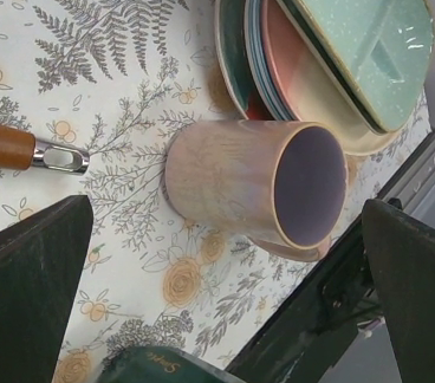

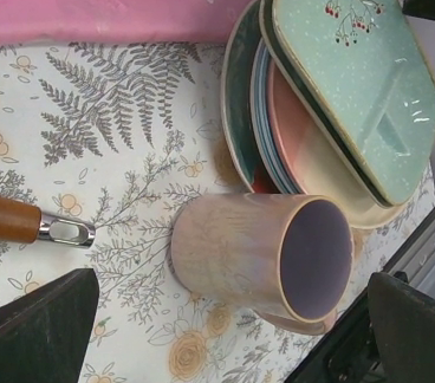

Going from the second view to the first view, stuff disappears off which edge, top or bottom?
top
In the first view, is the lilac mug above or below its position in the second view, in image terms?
above
